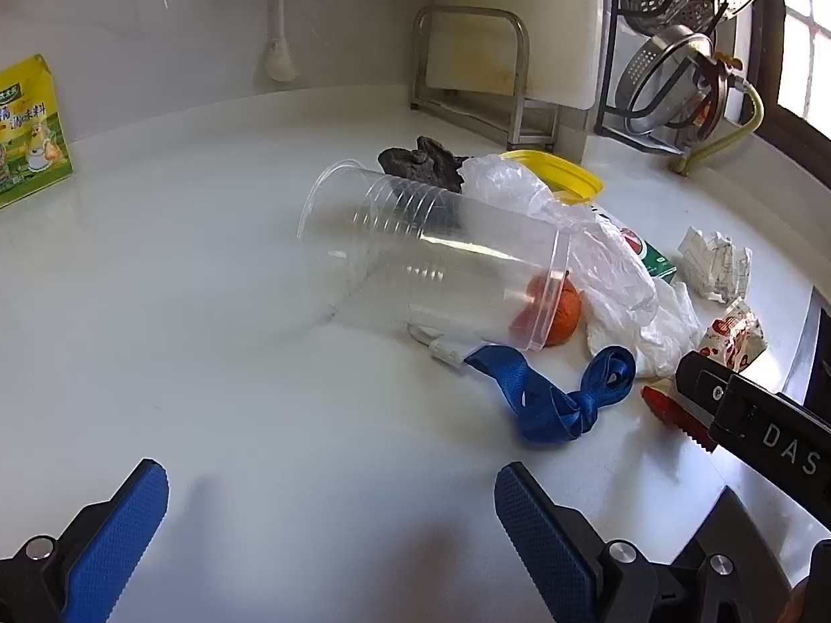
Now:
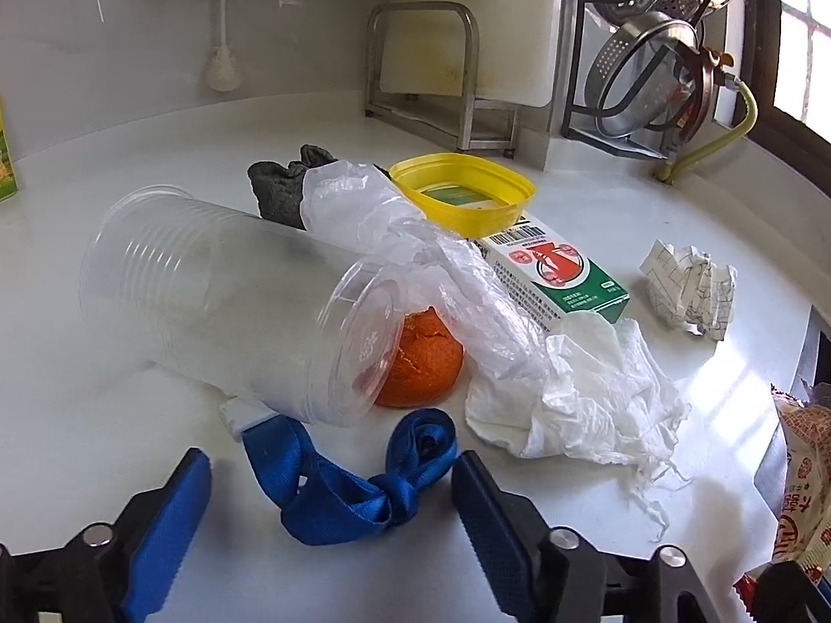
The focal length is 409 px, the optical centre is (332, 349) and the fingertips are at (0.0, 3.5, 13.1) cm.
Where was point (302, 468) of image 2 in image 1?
[526, 386]
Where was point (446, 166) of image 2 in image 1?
[528, 160]
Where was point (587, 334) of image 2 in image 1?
[659, 293]
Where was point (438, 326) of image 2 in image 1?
[568, 283]
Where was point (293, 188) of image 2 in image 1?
[421, 173]
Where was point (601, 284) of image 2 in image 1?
[656, 259]
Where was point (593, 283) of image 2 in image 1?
[651, 258]
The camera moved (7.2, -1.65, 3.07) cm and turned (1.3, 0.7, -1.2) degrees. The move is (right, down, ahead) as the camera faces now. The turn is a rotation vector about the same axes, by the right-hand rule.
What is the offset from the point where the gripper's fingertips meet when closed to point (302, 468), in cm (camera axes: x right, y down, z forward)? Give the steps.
In image 1: (526, 386)
Lens distortion: too large to triangulate
Estimated depth ≈ 10.0 cm
Right of the camera = (x − centre x) × depth / focal length = (302 − 332) × 10.0 / 409 = -0.7 cm
Down from the camera = (y − centre y) × depth / focal length = (468 − 349) × 10.0 / 409 = 2.9 cm
From the fingertips = (right, down, depth) − fingertips = (-0.7, 2.9, 10.0) − (0.0, 3.5, 13.1) = (-0.7, -0.6, -3.1) cm
If I closed now, would that point be between the fingertips? maybe
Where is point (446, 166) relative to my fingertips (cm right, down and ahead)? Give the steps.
In image 1: (528, 160)
Lens distortion: too large to triangulate
Estimated depth ≈ 22.2 cm
Right of the camera ≈ 6.9 cm
Down from the camera ≈ -11.1 cm
From the fingertips = (right, down, depth) − fingertips = (6.9, -11.1, 22.2) − (0.0, 3.5, 13.1) = (6.9, -14.6, 9.1) cm
If I closed now, would that point be between the fingertips? no
